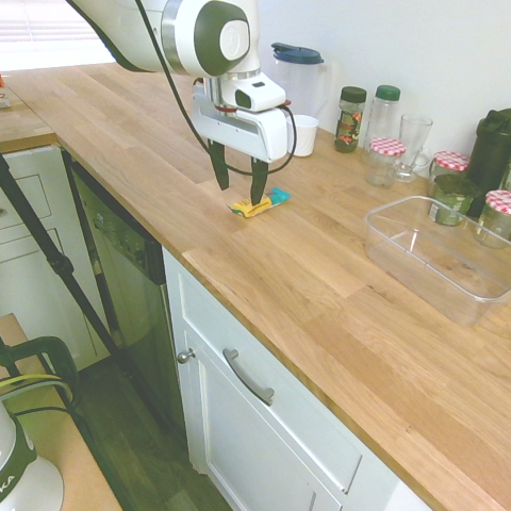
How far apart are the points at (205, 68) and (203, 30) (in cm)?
4.4
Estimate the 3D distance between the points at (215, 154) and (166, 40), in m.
0.251
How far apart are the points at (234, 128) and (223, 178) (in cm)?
12.4
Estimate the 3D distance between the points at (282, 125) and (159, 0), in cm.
22.0
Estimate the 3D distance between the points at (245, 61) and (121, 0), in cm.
16.8
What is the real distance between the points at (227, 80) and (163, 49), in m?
0.111
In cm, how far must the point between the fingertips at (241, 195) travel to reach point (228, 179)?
4.4
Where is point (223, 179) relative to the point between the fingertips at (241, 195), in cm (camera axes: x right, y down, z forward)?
-3.4, -3.0, 0.5
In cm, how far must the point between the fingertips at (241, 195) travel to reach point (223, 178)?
4.7
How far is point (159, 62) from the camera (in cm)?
52.8
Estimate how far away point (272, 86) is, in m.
0.617
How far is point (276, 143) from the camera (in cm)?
62.7
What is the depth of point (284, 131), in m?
0.633
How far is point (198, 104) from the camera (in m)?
0.697
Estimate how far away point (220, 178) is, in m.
0.758
